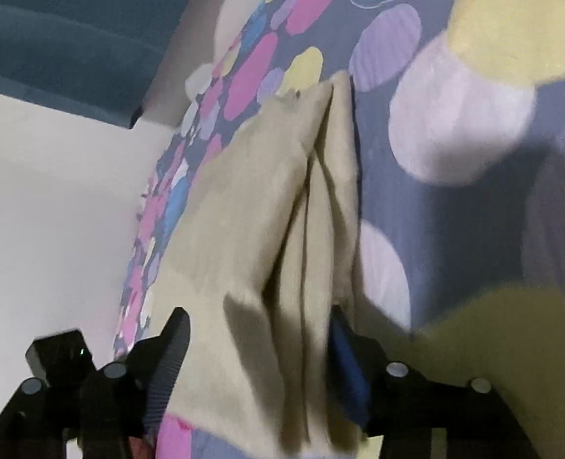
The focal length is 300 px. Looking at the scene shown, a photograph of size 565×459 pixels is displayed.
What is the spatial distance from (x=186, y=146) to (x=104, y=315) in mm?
872

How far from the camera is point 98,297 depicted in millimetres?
1084

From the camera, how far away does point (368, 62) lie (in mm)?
179

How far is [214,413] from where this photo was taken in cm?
13.5

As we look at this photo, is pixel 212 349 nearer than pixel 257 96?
Yes

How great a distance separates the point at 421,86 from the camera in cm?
13.1

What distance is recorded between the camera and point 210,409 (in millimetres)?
139

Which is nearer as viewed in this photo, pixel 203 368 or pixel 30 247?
pixel 203 368

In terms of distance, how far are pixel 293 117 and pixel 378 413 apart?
0.555ft

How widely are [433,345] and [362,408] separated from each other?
0.135 ft

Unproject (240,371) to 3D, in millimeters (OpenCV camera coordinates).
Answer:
(-18, 64, 123)

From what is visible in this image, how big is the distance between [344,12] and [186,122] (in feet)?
2.102

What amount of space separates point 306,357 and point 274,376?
0.054 feet

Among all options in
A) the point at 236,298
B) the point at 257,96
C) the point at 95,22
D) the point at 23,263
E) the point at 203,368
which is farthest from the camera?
the point at 23,263

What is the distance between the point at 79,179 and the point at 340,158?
54.32 inches

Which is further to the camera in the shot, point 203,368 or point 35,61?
point 35,61

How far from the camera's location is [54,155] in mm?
976

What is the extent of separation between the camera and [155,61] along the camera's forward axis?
580mm

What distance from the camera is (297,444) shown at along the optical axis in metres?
0.095

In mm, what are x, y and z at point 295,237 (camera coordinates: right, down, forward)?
(6, 4, 139)

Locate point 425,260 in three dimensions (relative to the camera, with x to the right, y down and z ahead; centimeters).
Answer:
(5.6, 1.2, 10.7)

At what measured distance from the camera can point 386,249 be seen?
0.410 feet

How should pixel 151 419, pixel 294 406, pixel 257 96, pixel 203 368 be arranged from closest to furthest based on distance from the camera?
pixel 151 419 → pixel 294 406 → pixel 203 368 → pixel 257 96
